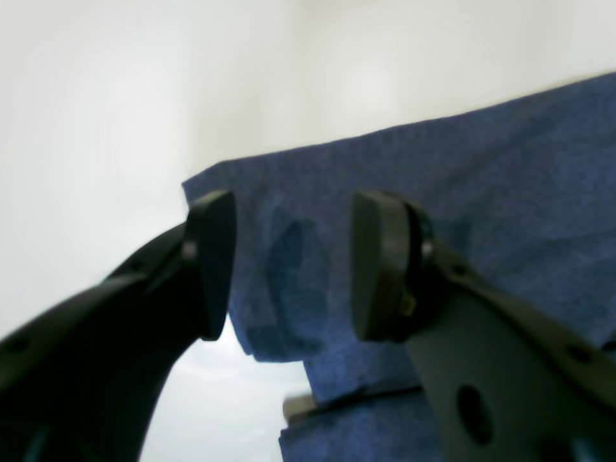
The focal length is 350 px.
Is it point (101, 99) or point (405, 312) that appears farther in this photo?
point (101, 99)

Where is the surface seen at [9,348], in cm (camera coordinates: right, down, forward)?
(-4.9, 1.9, 5.6)

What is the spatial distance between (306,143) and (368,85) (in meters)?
0.043

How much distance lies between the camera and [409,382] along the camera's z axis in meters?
0.197

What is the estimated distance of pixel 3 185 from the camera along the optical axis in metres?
0.172

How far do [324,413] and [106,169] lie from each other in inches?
6.90

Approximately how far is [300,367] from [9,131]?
19.1 cm

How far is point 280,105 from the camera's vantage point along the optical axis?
0.175 meters

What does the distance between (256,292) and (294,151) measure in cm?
7.5

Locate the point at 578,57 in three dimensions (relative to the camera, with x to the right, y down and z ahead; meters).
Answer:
(0.141, -0.091, 0.181)

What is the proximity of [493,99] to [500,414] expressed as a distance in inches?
6.53

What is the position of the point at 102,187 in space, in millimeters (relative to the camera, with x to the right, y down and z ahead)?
(-103, -22, 175)

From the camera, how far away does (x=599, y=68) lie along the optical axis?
0.182 m

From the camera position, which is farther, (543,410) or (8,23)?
(8,23)

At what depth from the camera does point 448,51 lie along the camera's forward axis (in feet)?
0.580

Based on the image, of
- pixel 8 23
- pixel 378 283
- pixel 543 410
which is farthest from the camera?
pixel 8 23

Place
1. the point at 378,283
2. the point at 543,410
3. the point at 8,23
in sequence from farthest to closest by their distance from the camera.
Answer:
1. the point at 8,23
2. the point at 378,283
3. the point at 543,410

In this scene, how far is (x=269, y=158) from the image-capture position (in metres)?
0.177

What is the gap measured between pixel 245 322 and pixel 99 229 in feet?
0.291

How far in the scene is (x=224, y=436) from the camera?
19.6 cm

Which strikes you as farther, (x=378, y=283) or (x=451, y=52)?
(x=451, y=52)

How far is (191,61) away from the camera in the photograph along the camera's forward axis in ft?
0.559

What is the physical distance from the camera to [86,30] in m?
0.166
